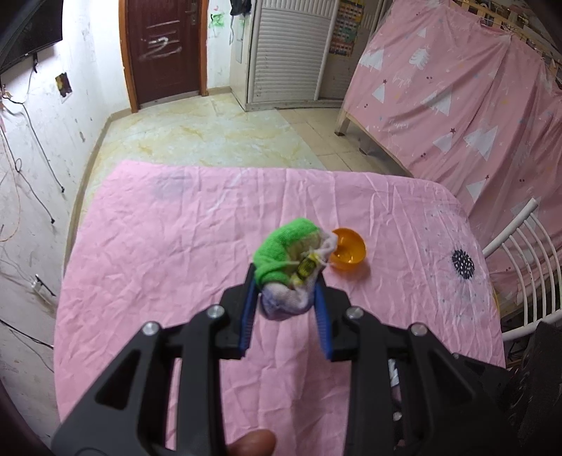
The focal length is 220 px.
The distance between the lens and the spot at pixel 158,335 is 61 mm.
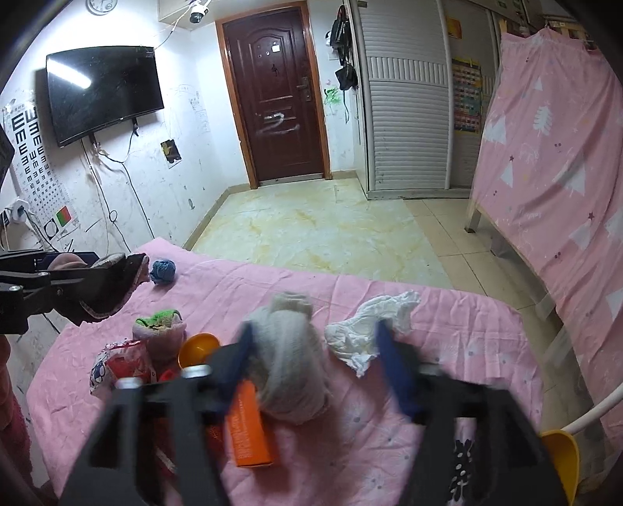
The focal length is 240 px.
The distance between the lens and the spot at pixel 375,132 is 1588 mm.
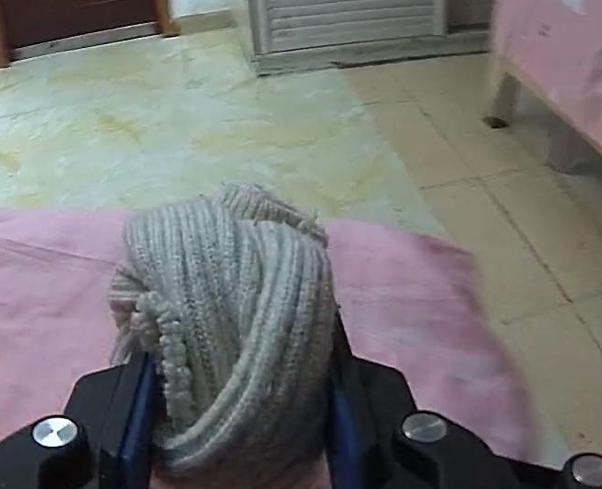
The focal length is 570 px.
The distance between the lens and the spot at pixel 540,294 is 1236 mm.
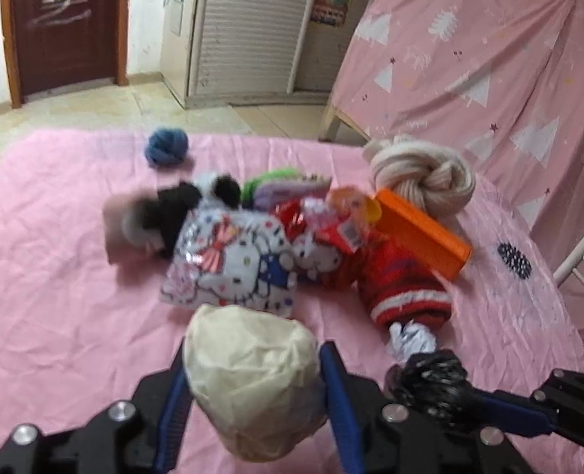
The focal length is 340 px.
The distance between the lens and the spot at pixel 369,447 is 66 mm.
